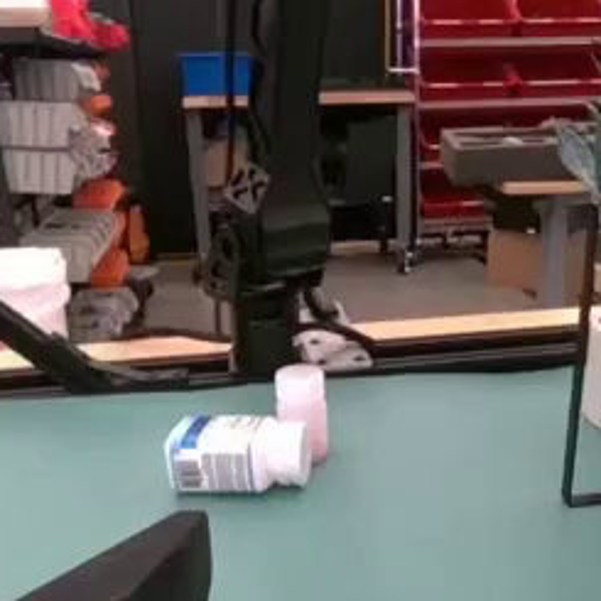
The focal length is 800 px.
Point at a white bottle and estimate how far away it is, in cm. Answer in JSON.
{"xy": [231, 452], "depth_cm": 47.4}
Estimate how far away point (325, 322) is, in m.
0.693
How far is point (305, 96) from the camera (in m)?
0.545
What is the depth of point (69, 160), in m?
2.459
